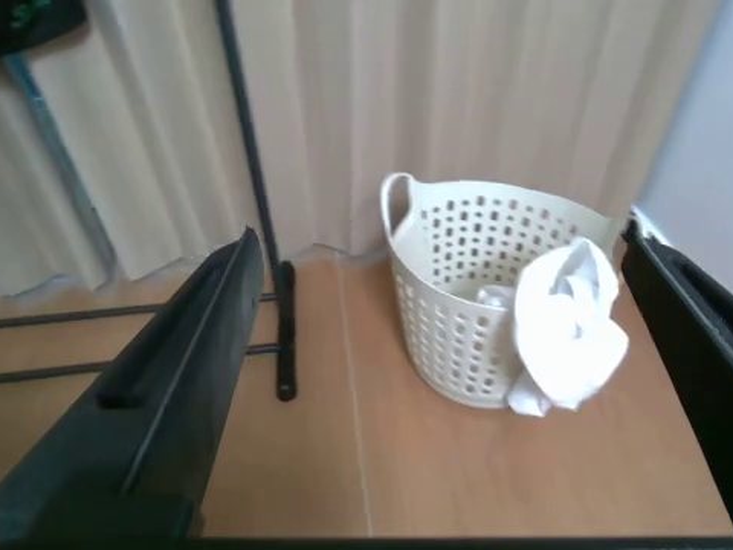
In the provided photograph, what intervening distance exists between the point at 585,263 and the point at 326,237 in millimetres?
737

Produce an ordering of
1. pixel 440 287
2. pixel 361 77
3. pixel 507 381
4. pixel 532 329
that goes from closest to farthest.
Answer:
pixel 532 329, pixel 507 381, pixel 361 77, pixel 440 287

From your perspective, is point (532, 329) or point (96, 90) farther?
point (96, 90)

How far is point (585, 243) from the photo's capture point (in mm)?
751

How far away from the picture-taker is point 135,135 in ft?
3.506

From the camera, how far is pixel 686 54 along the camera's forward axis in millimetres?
1023

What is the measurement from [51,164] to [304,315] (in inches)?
23.74

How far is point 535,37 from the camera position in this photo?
38.95 inches

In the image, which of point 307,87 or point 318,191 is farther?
point 318,191

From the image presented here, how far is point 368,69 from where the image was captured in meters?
1.009

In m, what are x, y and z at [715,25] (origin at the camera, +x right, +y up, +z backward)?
(0.740, 0.531, -0.983)

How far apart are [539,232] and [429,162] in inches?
11.85

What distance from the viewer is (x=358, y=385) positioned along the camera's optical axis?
1.047m

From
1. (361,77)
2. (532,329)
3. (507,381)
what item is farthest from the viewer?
(361,77)

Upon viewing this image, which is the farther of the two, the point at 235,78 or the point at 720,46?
the point at 720,46

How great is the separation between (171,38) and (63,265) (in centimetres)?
62.4

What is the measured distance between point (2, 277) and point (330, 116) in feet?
2.808

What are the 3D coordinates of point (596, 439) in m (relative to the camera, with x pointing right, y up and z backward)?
(0.451, -0.322, -0.932)

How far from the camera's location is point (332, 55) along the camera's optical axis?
98.7cm

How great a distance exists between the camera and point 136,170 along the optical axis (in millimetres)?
1118

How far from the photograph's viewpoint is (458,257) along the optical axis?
112.8cm

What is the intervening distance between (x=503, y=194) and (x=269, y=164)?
20.33 inches

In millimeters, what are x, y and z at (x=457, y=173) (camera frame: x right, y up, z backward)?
(224, 248, -1200)
